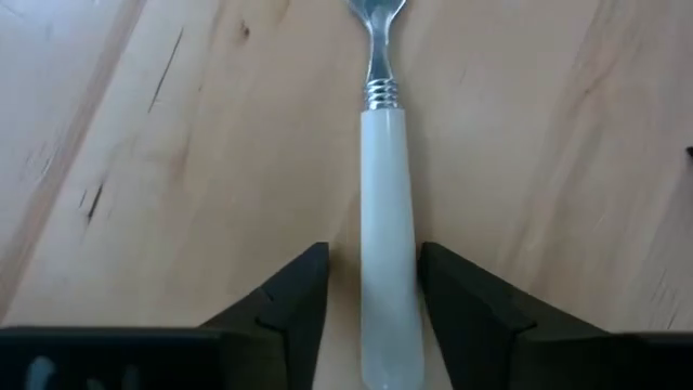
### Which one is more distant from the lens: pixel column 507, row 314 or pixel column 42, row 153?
Pixel column 42, row 153.

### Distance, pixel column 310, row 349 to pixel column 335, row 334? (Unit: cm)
~2.0cm.

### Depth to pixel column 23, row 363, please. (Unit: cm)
~3.4cm.

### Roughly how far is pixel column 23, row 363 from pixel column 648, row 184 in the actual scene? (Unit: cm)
~13.0cm.

